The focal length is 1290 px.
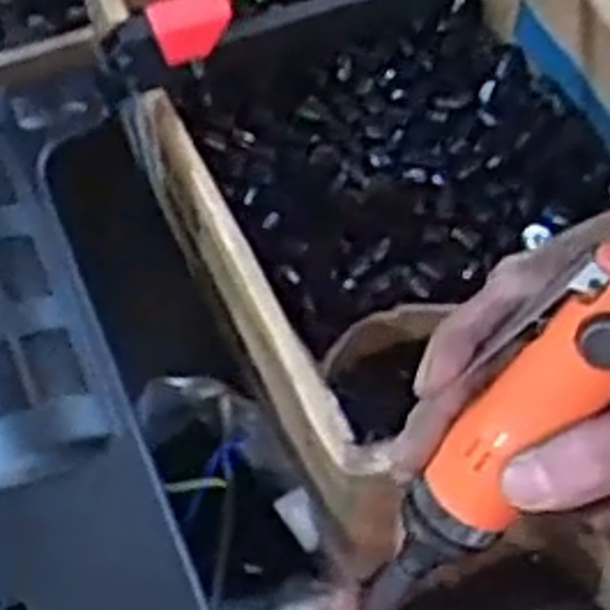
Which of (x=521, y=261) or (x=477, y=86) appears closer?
(x=521, y=261)

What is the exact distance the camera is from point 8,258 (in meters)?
0.77

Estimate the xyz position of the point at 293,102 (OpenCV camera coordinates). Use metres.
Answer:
(-0.010, -0.167, 1.084)

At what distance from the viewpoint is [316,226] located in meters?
1.01

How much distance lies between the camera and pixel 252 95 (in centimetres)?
107.2

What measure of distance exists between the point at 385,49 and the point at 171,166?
0.28 metres

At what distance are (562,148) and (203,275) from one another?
305mm

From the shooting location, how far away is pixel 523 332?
0.46m

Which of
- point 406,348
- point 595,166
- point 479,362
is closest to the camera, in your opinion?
point 479,362

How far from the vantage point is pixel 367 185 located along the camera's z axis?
3.390ft

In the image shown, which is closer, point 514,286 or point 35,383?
point 514,286

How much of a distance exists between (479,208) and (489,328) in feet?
1.83

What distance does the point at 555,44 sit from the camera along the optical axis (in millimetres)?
1036

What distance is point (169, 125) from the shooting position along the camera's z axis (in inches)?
35.62

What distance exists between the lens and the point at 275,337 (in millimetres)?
824

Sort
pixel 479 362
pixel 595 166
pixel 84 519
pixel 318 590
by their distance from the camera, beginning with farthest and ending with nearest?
1. pixel 595 166
2. pixel 318 590
3. pixel 84 519
4. pixel 479 362

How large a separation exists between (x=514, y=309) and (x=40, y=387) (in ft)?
1.11

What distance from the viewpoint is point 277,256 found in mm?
996

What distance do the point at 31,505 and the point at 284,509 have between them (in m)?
0.21

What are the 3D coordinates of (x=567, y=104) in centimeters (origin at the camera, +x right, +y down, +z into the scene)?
(20.5, -15.6, 103.6)

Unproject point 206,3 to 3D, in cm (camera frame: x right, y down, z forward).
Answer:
(-6.4, -19.4, 84.9)

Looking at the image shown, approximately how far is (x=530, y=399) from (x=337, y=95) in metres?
0.68

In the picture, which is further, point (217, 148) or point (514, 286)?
point (217, 148)
